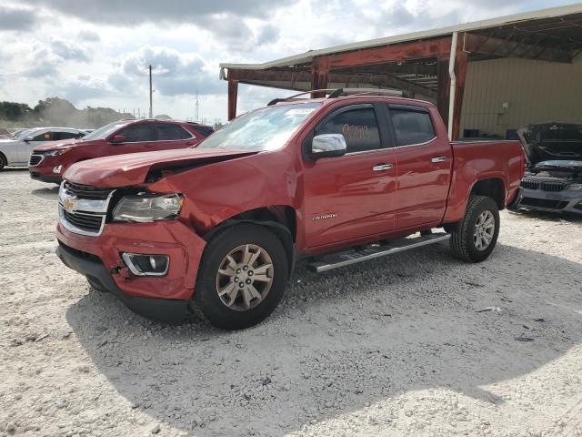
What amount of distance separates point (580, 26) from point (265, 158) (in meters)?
13.3

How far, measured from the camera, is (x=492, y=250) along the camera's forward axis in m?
5.91

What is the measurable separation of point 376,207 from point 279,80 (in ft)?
64.6

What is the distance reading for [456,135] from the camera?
12.4 meters

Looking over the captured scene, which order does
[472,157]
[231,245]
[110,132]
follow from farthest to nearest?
1. [110,132]
2. [472,157]
3. [231,245]

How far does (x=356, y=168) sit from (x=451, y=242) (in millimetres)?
2003

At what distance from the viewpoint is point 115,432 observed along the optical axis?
7.86ft

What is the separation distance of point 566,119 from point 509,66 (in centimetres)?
323

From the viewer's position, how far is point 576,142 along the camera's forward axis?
856 centimetres

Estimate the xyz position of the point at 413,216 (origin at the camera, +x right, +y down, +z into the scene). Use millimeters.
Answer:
(1263, -23, 4785)

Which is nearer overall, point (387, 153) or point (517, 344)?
point (517, 344)

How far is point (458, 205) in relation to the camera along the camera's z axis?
5.22m

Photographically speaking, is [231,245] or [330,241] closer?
[231,245]

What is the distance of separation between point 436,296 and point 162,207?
2.72 metres

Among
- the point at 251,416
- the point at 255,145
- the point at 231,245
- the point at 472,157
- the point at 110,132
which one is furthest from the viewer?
the point at 110,132

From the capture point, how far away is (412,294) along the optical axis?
14.7 ft

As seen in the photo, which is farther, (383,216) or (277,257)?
(383,216)

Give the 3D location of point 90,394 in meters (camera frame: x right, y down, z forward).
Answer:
(-1.18, 1.04, 2.73)

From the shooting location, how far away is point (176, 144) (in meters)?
10.7

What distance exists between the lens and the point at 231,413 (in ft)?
8.45

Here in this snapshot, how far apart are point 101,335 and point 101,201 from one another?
3.31ft

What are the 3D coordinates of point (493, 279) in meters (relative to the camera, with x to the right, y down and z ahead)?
(2.17, 0.65, 4.98)

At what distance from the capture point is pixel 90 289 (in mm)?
4305
